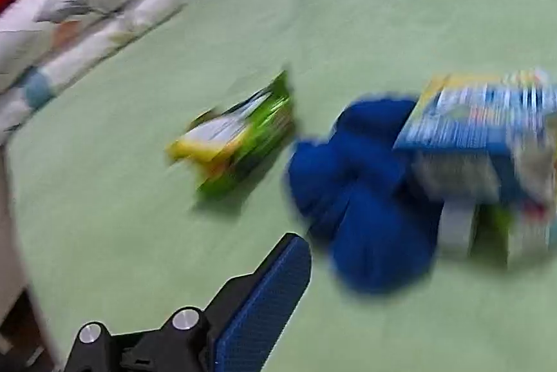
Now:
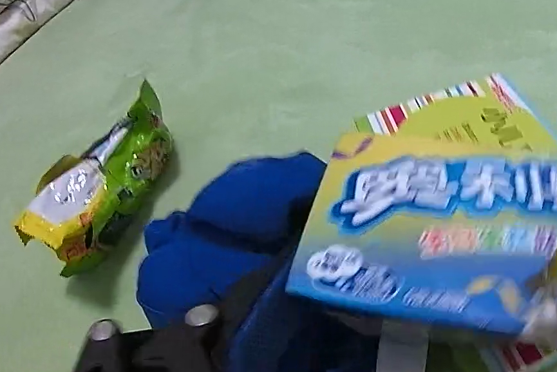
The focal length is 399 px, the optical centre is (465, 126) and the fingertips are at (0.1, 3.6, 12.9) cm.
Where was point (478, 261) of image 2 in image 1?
[502, 125]
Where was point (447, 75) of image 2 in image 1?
[503, 72]
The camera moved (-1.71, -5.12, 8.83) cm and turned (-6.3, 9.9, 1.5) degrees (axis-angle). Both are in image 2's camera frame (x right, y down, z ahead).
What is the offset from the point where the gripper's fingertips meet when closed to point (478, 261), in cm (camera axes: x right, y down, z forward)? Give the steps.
Match in image 1: (502, 125)
Lens distortion: small
Without the rotation = (502, 125) rotated by (6.3, -9.9, -1.5) degrees = (432, 81)
Parallax in y = 81 - 261 = -180 px
Pixels from centre = 81 - 126 = -45 px
Depth = (focal length * move down - pixels from centre * move ahead) / parallax = (399 * (-5.12) - (-45) * 8.83) / (-180) = (-2042.88 - (-397.35)) / (-180) = -1645.53 / (-180) = 9.1 cm
Right of the camera = (x - centre x) * depth / focal length = (478 - 465) * 9.1 / 399 = 0.3 cm
Down from the camera = (y - centre y) * depth / focal length = (261 - 126) * 9.1 / 399 = 3.1 cm
From the fingertips = (right, down, depth) - fingertips = (0.3, 3.1, 9.1) - (0.1, 3.6, 12.9) = (0.2, -0.5, -3.8) cm
If I closed now, would that point be between the fingertips? maybe
